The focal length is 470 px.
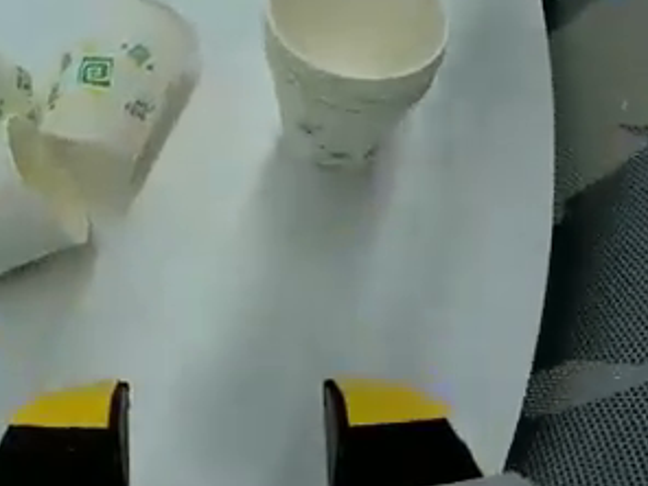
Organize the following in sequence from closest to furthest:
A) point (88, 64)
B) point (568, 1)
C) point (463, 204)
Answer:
point (88, 64) < point (463, 204) < point (568, 1)

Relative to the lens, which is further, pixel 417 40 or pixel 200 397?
pixel 200 397

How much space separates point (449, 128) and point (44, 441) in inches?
10.21

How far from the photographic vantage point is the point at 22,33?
10.19 inches

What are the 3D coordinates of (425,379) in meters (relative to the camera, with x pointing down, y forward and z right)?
(0.070, 0.226, 0.054)

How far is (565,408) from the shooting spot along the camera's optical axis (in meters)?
0.226

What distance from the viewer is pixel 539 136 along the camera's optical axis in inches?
10.89

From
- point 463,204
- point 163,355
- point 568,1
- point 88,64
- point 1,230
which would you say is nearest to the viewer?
point 1,230

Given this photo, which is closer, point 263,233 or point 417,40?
point 417,40

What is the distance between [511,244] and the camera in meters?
0.252

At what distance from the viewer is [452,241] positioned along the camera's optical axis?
249 millimetres

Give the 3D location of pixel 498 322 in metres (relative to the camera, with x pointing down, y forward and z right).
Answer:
(0.045, 0.238, 0.096)

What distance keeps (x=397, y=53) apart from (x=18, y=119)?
0.593ft

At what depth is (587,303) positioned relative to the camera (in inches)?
9.63

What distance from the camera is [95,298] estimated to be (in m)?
0.217

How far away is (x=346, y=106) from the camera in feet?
0.548

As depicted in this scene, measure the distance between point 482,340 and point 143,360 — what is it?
173 millimetres

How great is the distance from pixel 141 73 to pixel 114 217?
0.080 m

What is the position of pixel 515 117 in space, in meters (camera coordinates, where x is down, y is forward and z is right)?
(-0.076, 0.279, 0.129)

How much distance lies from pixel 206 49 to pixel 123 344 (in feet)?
0.612

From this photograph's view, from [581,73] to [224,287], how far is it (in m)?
0.304

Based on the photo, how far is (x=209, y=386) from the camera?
0.699 ft

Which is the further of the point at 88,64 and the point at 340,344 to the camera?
the point at 340,344
